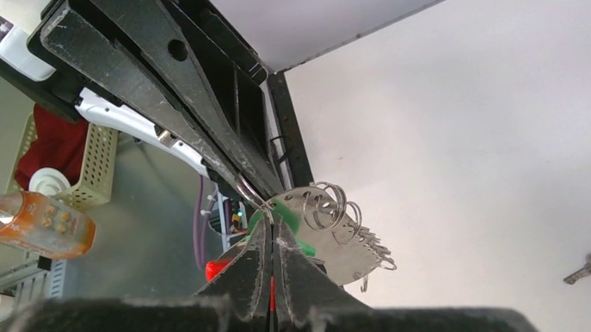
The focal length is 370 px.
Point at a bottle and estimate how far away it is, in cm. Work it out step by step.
Location: (33, 224)
Opposite edges: (18, 248), (39, 193)
Span in pixels = √((39 − 18)² + (248 − 193)²) = 59 px
Actual span ≈ 9.6 cm
Depth = focal length × actual span ÷ span in pixels = 370 × 9.6 ÷ 59 = 60.2 cm
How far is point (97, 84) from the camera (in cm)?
17.7
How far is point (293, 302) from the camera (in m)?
0.07
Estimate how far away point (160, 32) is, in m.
0.15
